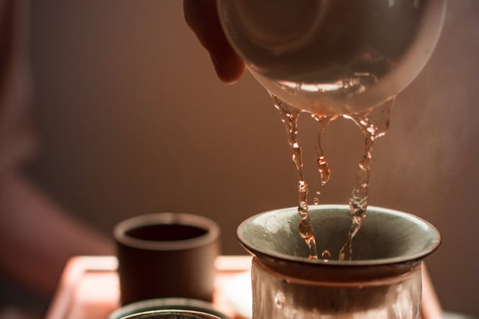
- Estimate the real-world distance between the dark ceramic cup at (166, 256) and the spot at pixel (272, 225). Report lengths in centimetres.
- 14.0 centimetres
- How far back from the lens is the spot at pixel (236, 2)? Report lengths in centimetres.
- 44.1 centimetres
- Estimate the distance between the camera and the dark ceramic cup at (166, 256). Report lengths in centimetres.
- 62.5 centimetres
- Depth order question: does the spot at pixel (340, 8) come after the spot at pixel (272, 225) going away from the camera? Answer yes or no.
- No
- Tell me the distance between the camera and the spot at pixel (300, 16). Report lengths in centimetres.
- 42.8 centimetres
